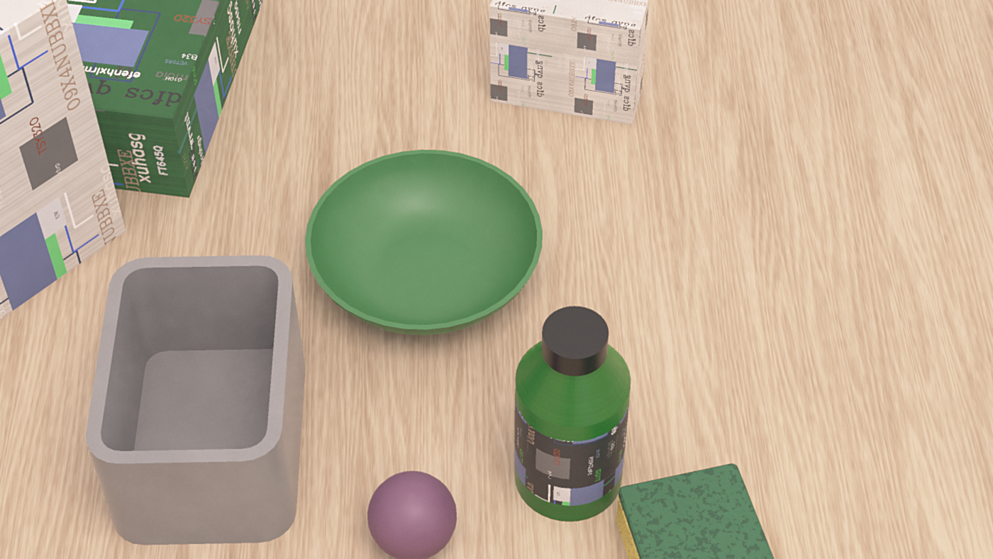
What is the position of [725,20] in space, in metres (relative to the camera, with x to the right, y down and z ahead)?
(0.143, -0.161, 1.082)

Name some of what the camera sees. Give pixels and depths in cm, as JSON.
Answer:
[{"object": "ball", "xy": [412, 516], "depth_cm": 80.9}, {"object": "box", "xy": [569, 56], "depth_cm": 99.4}]

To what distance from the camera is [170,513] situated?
823 millimetres

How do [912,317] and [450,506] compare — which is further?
[912,317]

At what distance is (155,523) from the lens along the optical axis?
32.68 inches

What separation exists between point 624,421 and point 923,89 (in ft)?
1.154

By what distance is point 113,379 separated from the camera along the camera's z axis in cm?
83.0

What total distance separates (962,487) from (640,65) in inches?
12.02

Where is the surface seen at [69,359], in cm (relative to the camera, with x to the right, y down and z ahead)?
(-22.5, 4.2, 91.7)

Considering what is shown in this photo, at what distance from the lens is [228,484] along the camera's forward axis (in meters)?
0.805

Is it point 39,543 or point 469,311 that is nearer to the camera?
point 39,543

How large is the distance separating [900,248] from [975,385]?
0.097m

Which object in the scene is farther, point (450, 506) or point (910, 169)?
point (910, 169)

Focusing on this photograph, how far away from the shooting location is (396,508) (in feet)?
2.660

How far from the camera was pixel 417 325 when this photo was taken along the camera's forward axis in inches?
35.04

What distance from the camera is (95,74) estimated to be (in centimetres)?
96.0

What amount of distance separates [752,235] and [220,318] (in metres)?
0.298

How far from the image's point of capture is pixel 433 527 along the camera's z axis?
812mm
